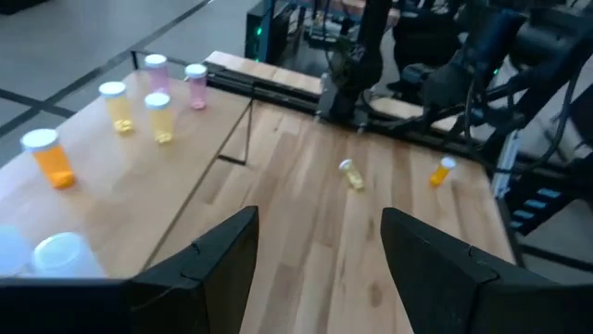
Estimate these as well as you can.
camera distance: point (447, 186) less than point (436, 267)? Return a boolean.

False

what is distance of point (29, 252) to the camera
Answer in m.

0.225 m.

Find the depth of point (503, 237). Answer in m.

0.568 m.

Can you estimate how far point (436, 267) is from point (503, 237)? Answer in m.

0.621 m.

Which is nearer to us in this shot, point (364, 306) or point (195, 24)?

Point (364, 306).

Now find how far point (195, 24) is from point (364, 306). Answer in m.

3.194 m.

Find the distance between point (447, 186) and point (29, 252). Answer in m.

0.666 m.

